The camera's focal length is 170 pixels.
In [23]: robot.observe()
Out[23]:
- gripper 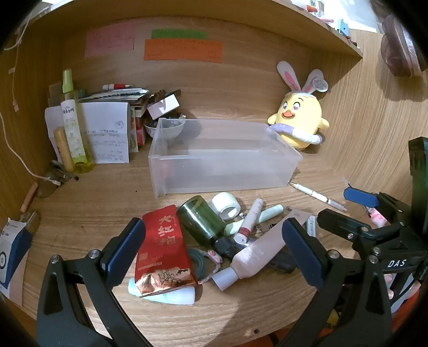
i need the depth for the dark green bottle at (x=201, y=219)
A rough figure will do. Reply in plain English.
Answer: Depth: 18cm.
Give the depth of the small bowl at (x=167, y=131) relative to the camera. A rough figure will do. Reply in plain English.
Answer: 35cm.
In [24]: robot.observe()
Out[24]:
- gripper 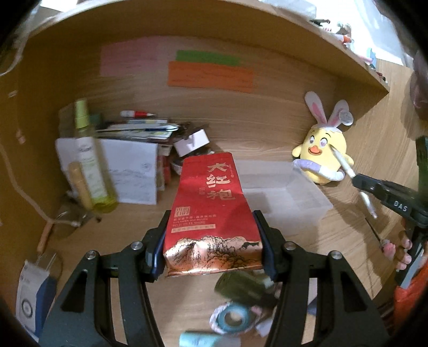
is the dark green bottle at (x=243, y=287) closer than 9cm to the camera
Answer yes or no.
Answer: No.
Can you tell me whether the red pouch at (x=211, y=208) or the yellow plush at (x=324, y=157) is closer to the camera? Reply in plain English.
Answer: The red pouch is the nearer one.
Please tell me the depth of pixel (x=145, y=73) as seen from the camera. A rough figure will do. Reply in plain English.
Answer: Close to 30cm.
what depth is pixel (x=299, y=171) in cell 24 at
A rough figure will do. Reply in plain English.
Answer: Maybe 35cm.
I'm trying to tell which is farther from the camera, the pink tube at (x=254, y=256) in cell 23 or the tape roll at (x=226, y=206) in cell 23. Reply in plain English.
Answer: I think the tape roll.
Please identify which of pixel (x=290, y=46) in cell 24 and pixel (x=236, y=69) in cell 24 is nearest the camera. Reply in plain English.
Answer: That would be pixel (x=290, y=46) in cell 24.
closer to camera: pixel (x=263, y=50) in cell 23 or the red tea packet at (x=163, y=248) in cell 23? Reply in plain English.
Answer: The red tea packet at (x=163, y=248) in cell 23 is in front.
